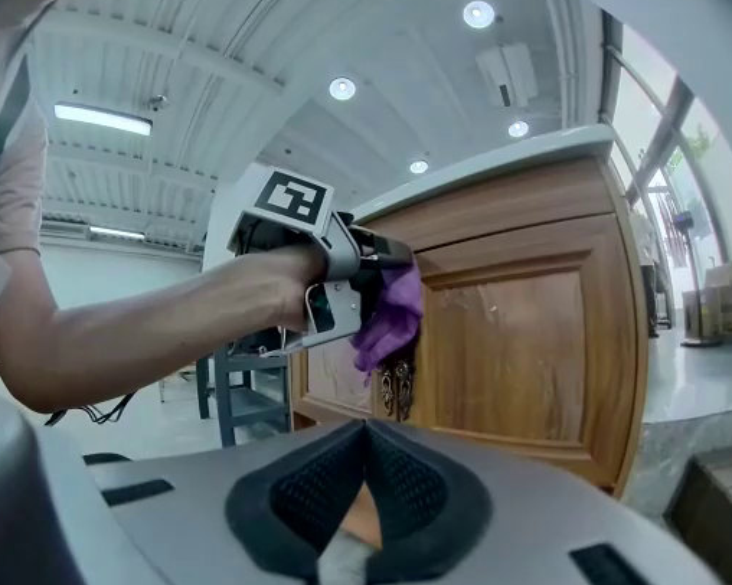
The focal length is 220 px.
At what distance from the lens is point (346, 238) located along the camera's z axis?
18.2 centimetres

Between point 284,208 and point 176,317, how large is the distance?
4.55 inches

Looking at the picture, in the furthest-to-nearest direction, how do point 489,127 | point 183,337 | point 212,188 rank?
1. point 489,127
2. point 212,188
3. point 183,337

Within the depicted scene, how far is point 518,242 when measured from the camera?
21.0cm

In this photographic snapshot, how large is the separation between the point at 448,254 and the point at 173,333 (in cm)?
28.7

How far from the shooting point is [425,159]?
557.2cm

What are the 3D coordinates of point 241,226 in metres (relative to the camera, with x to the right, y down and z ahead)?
(-0.103, -0.056, 0.164)

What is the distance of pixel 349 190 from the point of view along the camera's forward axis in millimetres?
6788

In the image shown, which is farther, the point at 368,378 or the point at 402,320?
the point at 368,378

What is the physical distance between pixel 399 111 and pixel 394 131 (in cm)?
58.0

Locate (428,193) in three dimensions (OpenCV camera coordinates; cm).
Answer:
(8.4, -13.5, 27.9)

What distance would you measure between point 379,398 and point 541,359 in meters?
0.22

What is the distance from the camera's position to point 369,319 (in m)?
0.26

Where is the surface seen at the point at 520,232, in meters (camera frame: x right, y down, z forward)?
(0.171, -0.069, 0.209)

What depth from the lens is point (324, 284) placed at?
0.18 m

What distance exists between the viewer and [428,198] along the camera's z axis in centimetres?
28.5

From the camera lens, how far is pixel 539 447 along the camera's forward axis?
6.34 inches

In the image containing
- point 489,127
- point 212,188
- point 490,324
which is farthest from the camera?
point 489,127

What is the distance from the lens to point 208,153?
2290 mm

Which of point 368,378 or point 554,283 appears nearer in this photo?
point 554,283

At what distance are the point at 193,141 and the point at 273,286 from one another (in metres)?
3.40

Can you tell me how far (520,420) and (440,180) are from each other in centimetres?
30.3

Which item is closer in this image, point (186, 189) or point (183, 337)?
point (183, 337)
